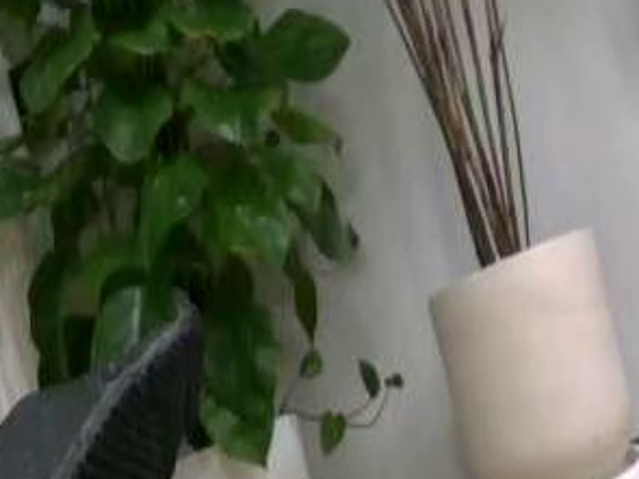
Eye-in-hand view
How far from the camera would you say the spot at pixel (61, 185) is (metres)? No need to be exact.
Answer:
1.6 meters
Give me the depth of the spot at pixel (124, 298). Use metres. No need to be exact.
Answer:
1.5 meters
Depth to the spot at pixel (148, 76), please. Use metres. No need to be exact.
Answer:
1.6 meters
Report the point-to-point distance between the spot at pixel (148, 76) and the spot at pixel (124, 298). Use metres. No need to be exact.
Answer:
0.4 meters
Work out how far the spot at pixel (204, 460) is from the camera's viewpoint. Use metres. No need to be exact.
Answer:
1.5 meters
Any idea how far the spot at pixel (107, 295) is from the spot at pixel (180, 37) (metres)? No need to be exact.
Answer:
0.4 meters
